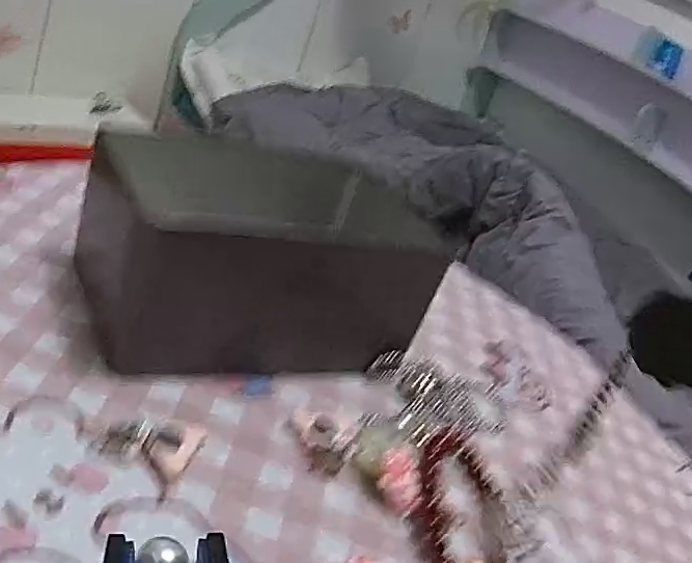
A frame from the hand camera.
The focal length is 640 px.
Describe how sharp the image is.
Blurry, with motion blur
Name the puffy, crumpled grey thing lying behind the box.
A quilt or padded bedding
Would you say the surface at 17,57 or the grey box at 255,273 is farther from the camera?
The surface at 17,57
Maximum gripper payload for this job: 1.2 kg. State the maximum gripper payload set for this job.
The maximum gripper payload is 1.2 kg.
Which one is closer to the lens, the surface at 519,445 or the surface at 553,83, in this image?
The surface at 519,445
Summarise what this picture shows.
A dark grey open box sits on a pink and white checked surface with small trinkets in front of it and crumpled grey padded fabric behind.
